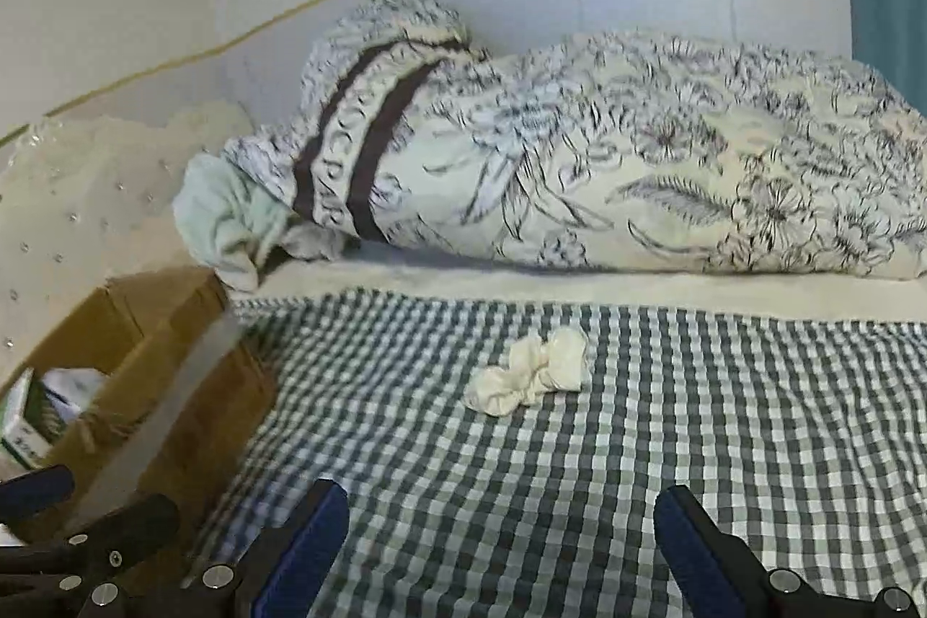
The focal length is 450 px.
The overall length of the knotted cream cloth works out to nine centimetres.
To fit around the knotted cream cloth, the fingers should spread five centimetres.
